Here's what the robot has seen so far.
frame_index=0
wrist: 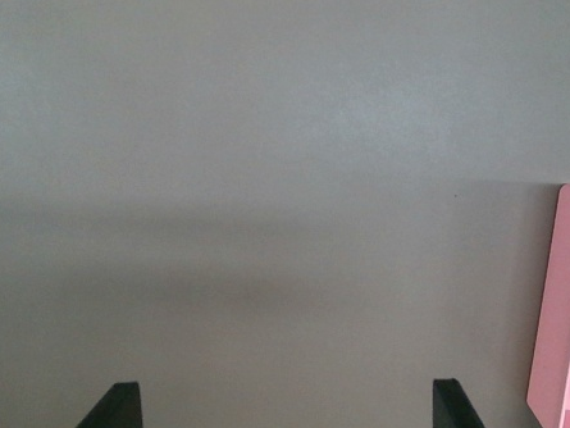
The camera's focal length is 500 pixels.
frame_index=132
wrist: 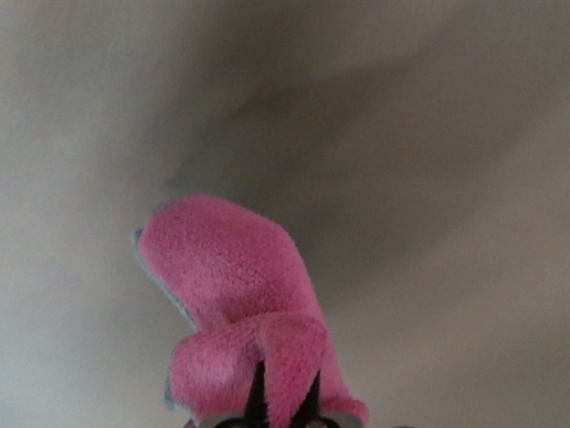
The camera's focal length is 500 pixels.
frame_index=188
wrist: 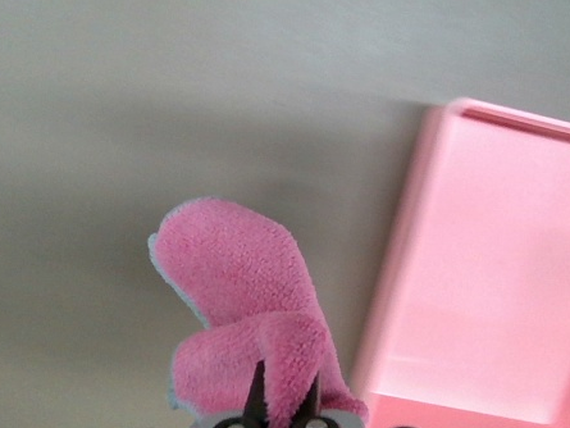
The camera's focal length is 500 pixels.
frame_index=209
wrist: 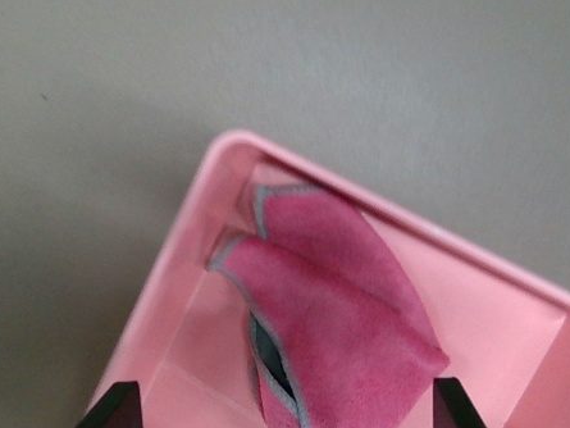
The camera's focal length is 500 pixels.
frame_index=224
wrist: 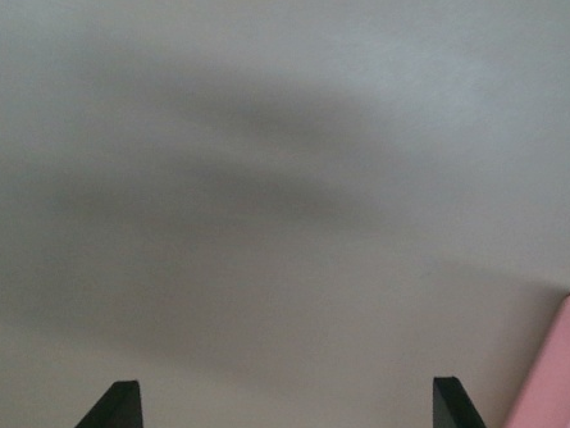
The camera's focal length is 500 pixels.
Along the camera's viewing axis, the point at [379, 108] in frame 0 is 24.0 inches out.
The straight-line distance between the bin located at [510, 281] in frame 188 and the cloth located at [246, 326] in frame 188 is 15.5 inches.
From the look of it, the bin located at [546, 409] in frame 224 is 16.6 inches from the camera.
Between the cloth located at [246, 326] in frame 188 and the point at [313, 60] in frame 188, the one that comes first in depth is the cloth located at [246, 326] in frame 188.
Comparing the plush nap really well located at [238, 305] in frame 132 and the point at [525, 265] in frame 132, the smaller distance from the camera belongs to the plush nap really well located at [238, 305] in frame 132.
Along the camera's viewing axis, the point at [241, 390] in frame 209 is 12.8 inches out.
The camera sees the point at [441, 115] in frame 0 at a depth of 23.9 inches.
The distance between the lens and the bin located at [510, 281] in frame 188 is 18.7 inches.
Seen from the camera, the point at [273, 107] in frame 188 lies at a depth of 17.5 inches.
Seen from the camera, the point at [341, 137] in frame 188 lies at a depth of 17.6 inches.
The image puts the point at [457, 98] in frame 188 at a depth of 17.0 inches.
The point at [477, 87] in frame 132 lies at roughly 8.9 inches from the camera.
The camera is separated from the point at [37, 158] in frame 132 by 11.1 inches.
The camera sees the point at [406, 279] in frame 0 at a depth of 24.9 inches.
